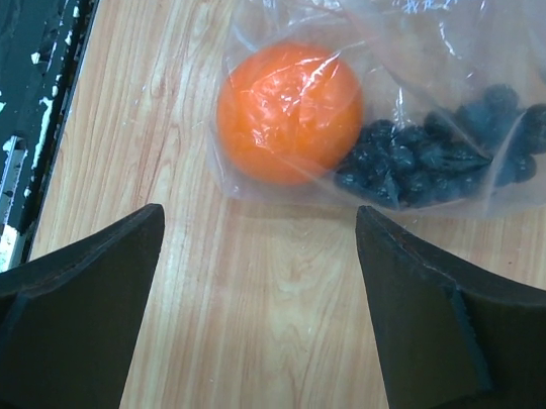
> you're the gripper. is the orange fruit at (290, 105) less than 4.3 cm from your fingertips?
nope
